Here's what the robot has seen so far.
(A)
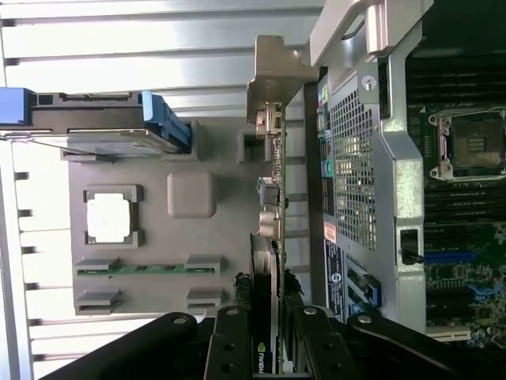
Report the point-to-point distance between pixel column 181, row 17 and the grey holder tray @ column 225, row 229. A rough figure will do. They're about 9 inches apart.
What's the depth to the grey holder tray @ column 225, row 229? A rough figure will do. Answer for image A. 13 inches or so.
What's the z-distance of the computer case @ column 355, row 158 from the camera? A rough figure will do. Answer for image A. 9 inches or so.
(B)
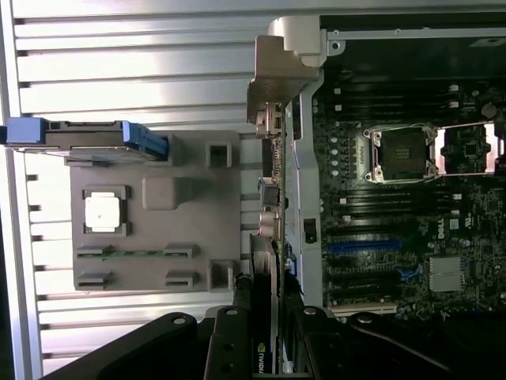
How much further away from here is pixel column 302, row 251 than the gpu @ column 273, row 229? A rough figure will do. Depth difference is 4 inches.
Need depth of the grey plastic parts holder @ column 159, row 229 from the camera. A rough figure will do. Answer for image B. It's 16 inches away.
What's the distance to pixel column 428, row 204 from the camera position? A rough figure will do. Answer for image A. About 13 inches.
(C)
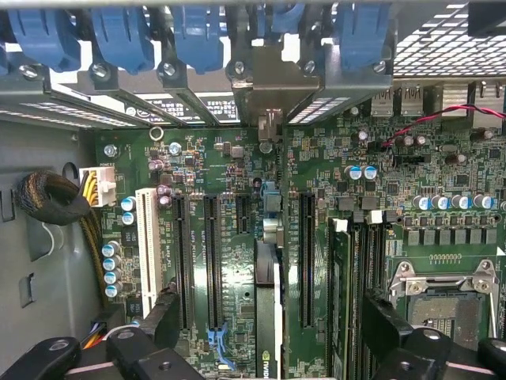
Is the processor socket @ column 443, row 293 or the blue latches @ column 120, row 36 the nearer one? The blue latches, by the look of it.
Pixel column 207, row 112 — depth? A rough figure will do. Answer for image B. About 16 inches from the camera.
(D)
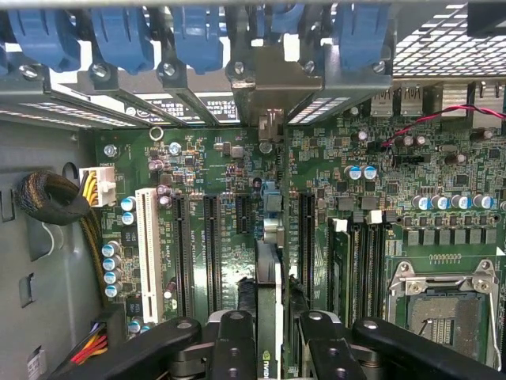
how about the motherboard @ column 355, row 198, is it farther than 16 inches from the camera No.
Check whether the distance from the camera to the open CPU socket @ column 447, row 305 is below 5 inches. No.
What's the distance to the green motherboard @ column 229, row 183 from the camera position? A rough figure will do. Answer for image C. Roughly 8 inches from the viewpoint.
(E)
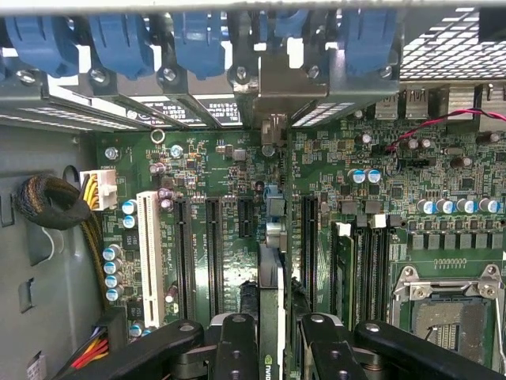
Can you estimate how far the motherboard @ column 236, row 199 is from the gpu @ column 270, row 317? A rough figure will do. Roughly 3 inches.
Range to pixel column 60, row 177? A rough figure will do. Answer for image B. Around 16 inches.
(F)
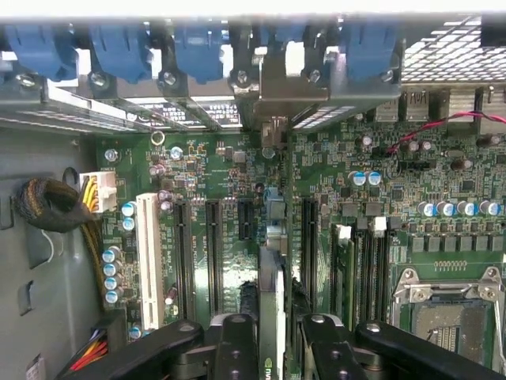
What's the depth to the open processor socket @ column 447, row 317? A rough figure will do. The camera is 8 inches from the open processor socket @ column 447, row 317.
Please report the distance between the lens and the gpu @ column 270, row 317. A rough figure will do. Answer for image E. Estimated at 5 inches.
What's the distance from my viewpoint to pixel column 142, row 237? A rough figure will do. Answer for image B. Looks like 16 inches.
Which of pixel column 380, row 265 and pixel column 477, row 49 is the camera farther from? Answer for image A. It's pixel column 477, row 49.
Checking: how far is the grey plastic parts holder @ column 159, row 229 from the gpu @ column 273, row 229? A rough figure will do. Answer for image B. About 11 inches.
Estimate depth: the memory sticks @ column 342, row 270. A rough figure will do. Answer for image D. Depth: 8 inches.
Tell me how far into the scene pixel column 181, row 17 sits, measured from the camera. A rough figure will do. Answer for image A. The depth is 13 inches.
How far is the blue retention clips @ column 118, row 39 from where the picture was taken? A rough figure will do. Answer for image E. It's about 3 inches away.
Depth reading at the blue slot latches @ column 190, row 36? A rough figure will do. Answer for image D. 3 inches or so.
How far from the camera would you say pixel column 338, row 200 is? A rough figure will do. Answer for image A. I'd estimate 11 inches.
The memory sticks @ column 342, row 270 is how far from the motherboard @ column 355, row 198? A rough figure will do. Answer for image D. About 2 inches, straight-line.
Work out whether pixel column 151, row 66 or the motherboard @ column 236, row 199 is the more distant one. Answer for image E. The farther one is the motherboard @ column 236, row 199.
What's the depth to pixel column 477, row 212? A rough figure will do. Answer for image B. That's 16 inches.
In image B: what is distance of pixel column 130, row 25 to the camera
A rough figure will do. Maybe 16 inches.
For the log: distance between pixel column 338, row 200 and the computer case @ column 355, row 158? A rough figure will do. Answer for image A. 2 inches or so.
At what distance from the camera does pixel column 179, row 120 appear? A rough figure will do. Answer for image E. I'd estimate 6 inches.
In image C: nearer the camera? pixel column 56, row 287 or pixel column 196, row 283 Pixel column 56, row 287 is closest.
